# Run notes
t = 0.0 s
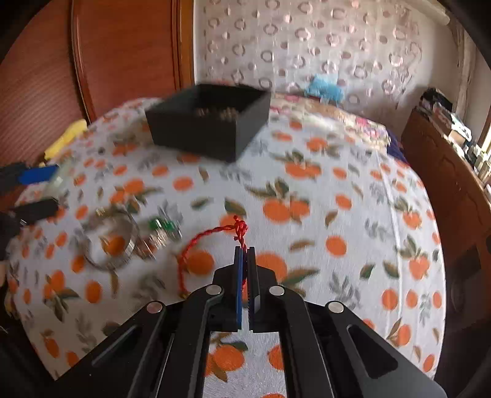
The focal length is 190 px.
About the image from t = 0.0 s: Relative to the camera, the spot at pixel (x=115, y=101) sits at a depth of 71.0cm.
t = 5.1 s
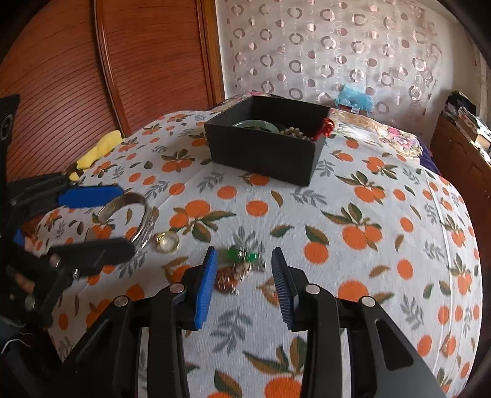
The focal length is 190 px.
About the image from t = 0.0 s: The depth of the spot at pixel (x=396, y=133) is 143.1cm.
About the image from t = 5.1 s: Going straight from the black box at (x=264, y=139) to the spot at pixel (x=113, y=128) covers 89.8cm.
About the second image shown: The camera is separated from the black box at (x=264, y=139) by 18.0cm.
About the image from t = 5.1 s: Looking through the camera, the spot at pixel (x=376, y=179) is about 20.1cm away.
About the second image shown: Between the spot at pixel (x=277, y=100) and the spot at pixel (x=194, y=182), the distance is 17.8cm.
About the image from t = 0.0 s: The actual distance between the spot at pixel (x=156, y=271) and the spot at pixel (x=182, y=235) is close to 3.8cm.
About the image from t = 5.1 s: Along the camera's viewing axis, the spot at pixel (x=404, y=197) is 17.7cm out.
